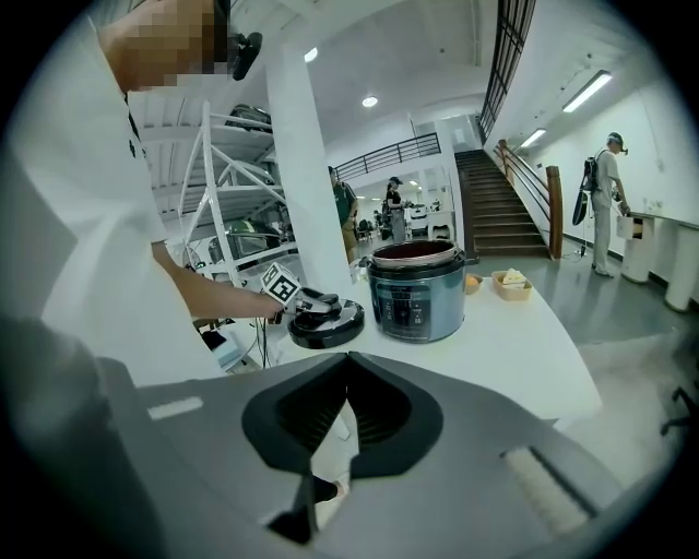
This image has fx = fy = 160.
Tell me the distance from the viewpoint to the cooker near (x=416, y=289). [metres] 0.30 m
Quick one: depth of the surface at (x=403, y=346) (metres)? 0.39 m
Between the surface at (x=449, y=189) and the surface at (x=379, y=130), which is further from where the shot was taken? The surface at (x=379, y=130)
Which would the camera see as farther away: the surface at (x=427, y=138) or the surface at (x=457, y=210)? The surface at (x=427, y=138)
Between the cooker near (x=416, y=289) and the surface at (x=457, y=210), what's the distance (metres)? 2.57 m
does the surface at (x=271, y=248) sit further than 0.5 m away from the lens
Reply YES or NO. YES
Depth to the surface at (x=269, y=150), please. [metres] 1.11 m
